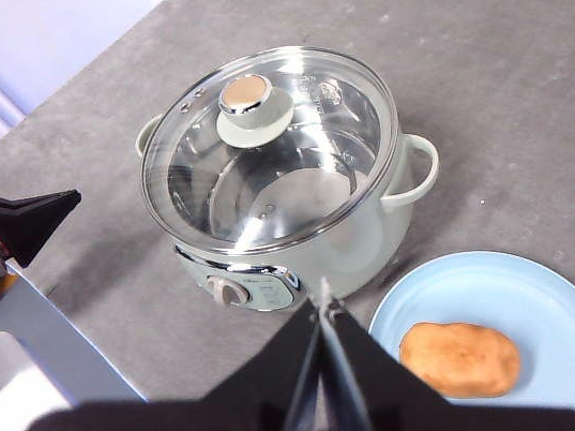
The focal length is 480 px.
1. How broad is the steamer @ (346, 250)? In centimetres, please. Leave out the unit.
23.8
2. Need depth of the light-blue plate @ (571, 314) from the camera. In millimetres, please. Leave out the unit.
415
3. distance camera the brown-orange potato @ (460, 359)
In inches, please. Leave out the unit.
14.7
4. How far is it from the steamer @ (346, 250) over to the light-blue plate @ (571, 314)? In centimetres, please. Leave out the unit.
20.0
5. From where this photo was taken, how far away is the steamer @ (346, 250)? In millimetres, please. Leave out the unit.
410
